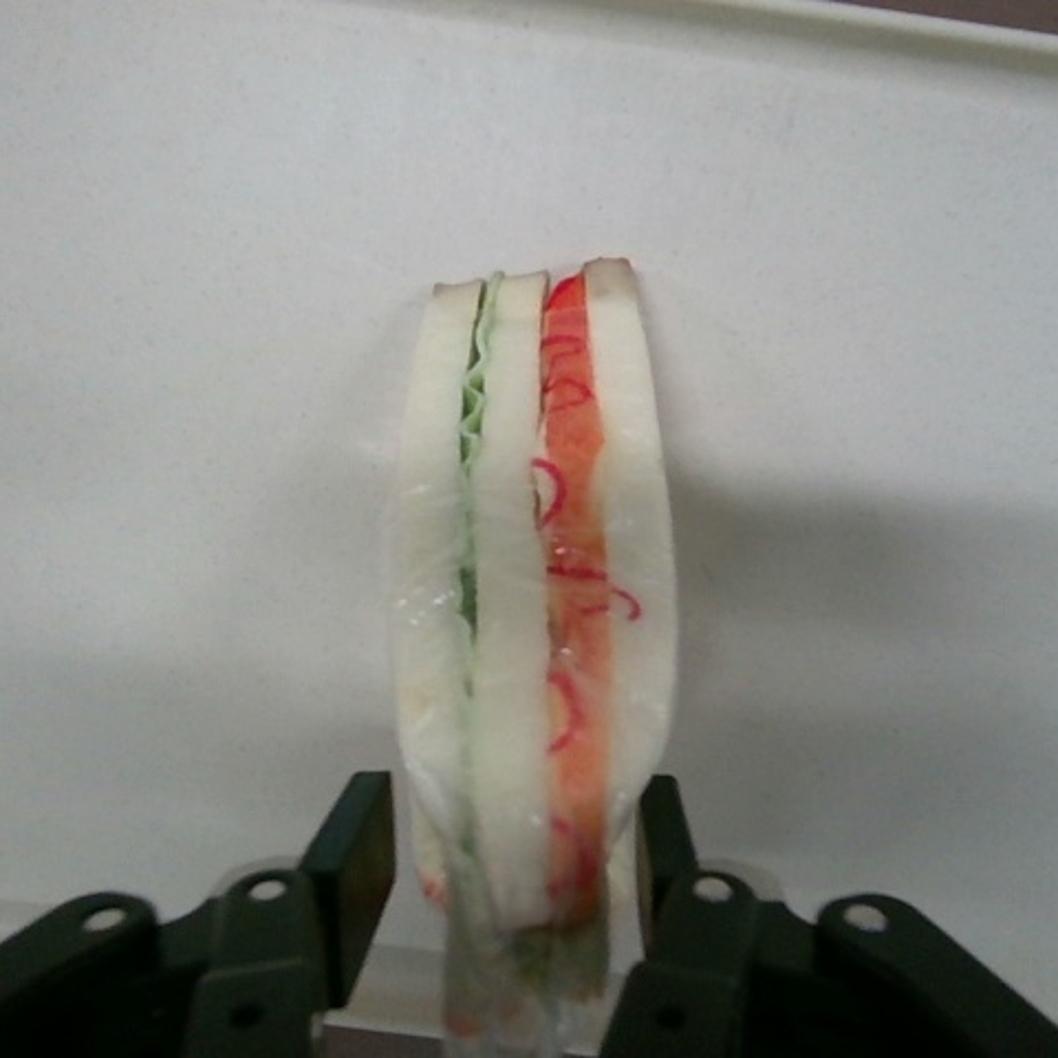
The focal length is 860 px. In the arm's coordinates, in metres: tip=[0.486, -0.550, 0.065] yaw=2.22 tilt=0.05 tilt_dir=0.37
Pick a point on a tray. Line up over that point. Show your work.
Tray: pixel (959, 265)
Spot straight below the gripper: (517, 814)
Error right in the picture ~ 0.100 m
Error up in the picture ~ 0.106 m
Picture right, in the arm's axes = (cos(yaw), sin(yaw)) = (cos(2.22), sin(2.22)) = (-0.605, 0.797)
Picture up, in the arm's axes = (-sin(yaw), cos(yaw)) = (-0.797, -0.605)
Move = error right * picture right + error up * picture up = 0.100 * (-0.605, 0.797) + 0.106 * (-0.797, -0.605) = (-0.145, 0.016) m
Goal = tip + move = (0.486, -0.550) + (-0.145, 0.016) = (0.341, -0.534) m
Length of the move = sqrt((-0.145)**2 + 0.016**2) = 0.146 m
Already lined up (within 0.02 m)? 0.146 >= 0.02, so no
